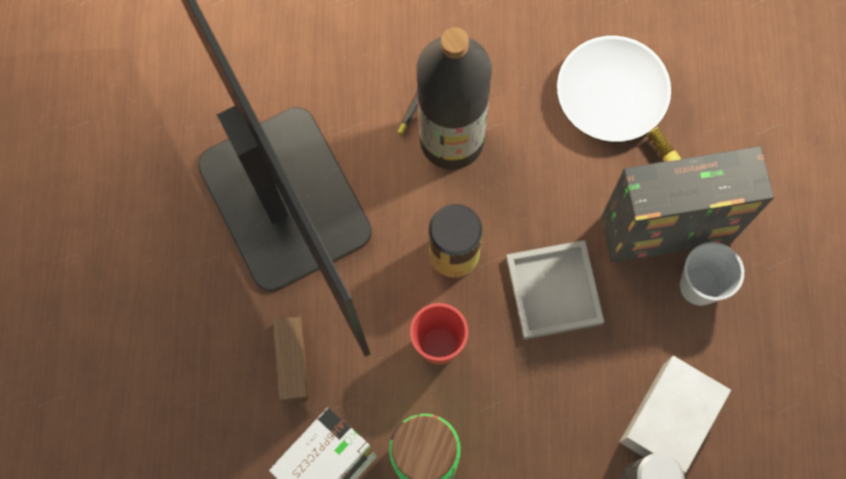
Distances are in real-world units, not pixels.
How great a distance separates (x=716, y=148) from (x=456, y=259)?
409mm

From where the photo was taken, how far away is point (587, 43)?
1545 mm

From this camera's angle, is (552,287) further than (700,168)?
Yes

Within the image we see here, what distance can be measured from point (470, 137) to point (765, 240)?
42.0 centimetres

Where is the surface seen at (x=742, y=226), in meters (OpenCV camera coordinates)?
(0.399, -0.017, 1.423)

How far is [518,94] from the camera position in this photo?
1566 mm

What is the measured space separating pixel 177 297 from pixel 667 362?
637 mm

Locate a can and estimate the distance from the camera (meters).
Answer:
(455,239), 1.386 meters

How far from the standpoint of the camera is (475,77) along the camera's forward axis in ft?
4.257

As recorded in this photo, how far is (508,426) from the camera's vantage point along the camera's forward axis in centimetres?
144.7

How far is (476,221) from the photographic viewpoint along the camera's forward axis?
4.567ft

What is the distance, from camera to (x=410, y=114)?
1551mm

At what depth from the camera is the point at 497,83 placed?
1.571 metres

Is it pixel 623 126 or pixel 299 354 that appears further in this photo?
pixel 623 126

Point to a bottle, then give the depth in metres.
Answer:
(453, 99), 1.309 metres

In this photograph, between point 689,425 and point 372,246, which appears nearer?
point 689,425

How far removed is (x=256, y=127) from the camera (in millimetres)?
1132

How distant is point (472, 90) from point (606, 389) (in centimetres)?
43.1

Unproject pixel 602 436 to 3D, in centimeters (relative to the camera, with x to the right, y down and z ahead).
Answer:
(22.6, 24.9, 144.2)
